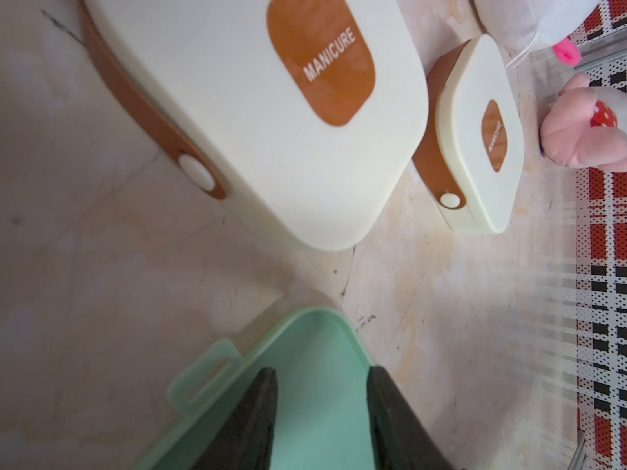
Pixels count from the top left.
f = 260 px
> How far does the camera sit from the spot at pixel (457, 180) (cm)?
roughly 15 centimeters
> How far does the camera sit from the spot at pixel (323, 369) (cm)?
roughly 11 centimeters
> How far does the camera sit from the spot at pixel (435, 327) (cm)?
roughly 18 centimeters
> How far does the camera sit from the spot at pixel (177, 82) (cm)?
roughly 6 centimeters
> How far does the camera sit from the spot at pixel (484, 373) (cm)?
roughly 22 centimeters
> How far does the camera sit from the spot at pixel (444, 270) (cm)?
roughly 19 centimeters
